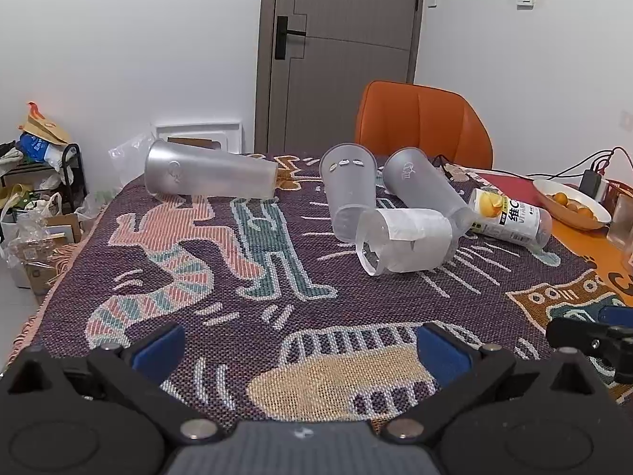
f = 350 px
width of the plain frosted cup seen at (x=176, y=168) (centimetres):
6.7
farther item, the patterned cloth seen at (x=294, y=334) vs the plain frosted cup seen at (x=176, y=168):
plain frosted cup
